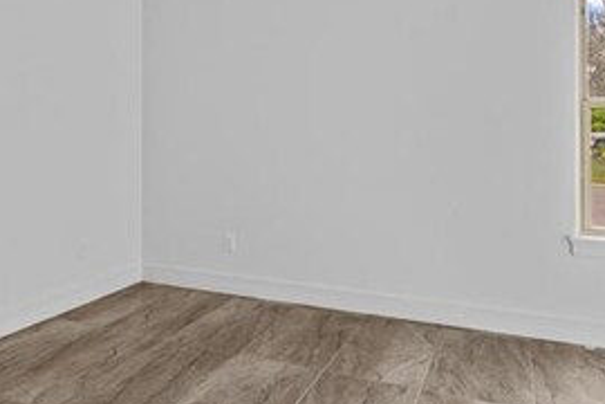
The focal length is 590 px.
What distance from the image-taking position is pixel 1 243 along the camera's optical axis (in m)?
3.13

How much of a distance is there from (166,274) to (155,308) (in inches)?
21.6

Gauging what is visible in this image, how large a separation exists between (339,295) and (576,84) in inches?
72.4

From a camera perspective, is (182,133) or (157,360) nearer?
(157,360)

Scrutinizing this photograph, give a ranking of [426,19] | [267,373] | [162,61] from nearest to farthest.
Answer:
[267,373] < [426,19] < [162,61]

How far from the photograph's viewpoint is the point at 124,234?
13.6 ft

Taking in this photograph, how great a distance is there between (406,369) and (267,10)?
2.35 metres

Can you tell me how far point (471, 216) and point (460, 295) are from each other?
46 cm

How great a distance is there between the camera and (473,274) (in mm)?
3584

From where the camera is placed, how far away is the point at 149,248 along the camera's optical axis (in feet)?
14.3

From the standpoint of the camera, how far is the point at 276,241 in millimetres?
4009

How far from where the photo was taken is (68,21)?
11.3 feet

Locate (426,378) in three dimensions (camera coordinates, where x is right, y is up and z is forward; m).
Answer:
(0.55, -0.79, 2.96)

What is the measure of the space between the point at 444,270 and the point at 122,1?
9.17ft

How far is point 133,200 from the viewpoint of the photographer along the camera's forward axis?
4234 mm

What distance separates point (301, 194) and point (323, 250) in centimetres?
39

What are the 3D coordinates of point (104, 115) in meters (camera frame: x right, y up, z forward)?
(-1.38, 0.60, 3.85)

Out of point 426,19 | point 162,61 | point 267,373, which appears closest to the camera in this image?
point 267,373

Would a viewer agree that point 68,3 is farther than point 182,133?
No

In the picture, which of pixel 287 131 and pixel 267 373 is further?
pixel 287 131

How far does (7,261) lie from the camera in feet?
10.5

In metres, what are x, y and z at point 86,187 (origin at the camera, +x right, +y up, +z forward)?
(-1.44, 0.10, 3.75)

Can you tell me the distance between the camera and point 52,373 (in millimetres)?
2797
